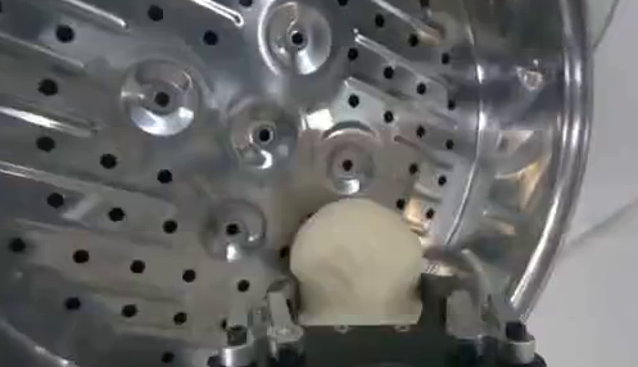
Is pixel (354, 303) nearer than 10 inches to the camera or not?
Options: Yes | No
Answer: Yes
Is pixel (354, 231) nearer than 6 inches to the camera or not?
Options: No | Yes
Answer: No
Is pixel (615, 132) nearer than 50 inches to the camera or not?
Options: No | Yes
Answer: Yes
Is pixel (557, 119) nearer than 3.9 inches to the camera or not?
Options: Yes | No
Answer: No
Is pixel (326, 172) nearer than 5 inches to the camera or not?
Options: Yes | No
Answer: No
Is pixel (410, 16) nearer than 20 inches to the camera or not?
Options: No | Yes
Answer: Yes
